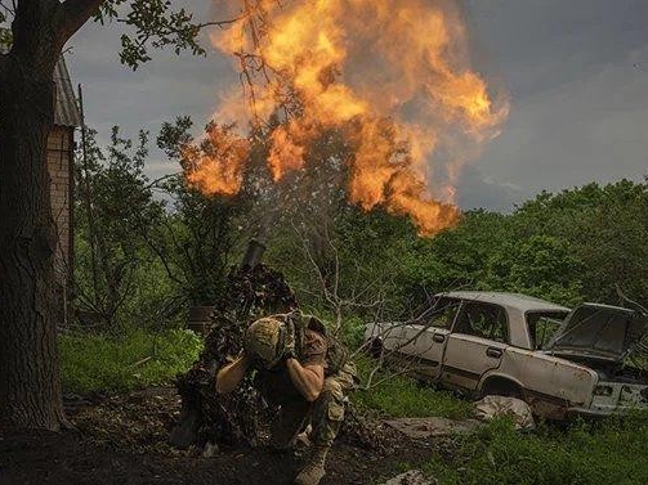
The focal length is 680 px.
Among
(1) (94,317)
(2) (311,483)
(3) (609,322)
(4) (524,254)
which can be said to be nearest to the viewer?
(2) (311,483)

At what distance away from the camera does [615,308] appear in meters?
8.49

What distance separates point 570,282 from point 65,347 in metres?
16.4

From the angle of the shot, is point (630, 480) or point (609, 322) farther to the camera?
point (609, 322)

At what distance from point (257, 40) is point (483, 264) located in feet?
56.1

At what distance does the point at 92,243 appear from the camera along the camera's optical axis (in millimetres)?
13060

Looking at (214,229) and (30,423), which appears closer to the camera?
(30,423)

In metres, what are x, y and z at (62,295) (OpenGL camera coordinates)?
(-4.95, -1.00, -12.68)

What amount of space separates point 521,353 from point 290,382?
156 inches

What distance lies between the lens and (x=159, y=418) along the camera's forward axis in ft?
21.3

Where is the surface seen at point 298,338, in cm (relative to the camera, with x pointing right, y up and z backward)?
(-20, -75, -524)

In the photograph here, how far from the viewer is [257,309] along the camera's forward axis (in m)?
6.12

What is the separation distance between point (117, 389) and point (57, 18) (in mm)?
4066

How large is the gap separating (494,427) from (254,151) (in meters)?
9.29

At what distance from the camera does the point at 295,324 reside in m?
5.27

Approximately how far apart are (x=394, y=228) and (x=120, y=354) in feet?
30.9

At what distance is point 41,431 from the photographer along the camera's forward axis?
16.8 ft

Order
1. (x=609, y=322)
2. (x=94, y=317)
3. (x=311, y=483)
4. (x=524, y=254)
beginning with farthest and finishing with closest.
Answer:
(x=524, y=254) → (x=94, y=317) → (x=609, y=322) → (x=311, y=483)

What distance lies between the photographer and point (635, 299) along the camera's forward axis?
2180 cm

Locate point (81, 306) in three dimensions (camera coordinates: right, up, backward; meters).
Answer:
(-4.66, -1.24, -12.90)

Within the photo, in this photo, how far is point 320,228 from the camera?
1556cm

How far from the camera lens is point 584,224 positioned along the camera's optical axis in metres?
23.6

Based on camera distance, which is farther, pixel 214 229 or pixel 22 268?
pixel 214 229
